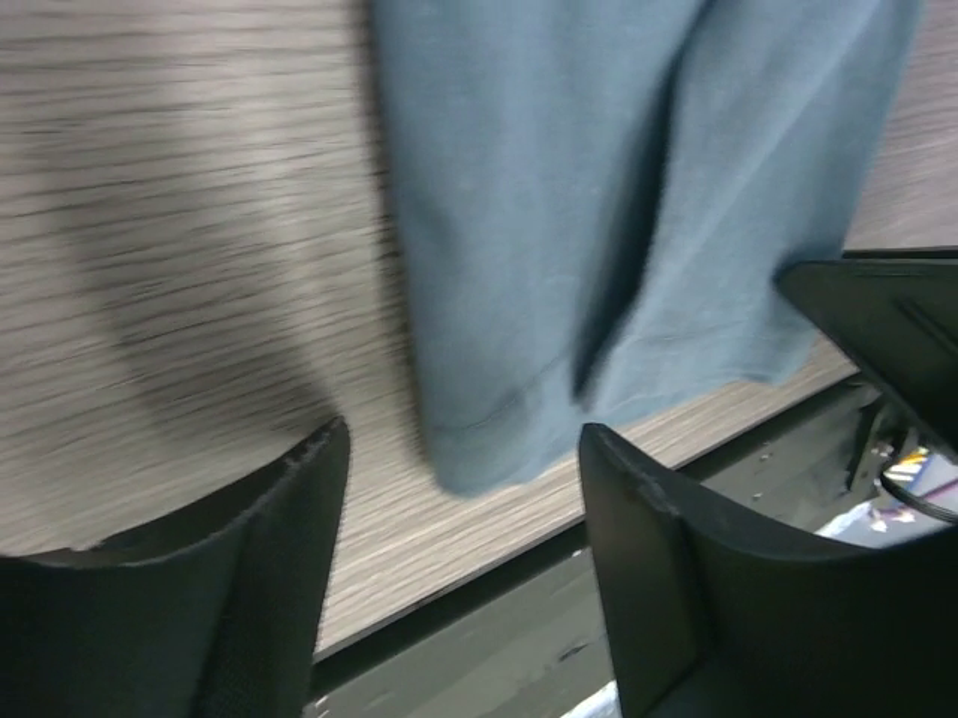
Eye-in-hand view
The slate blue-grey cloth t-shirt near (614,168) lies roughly eight centimetres from the fingertips.
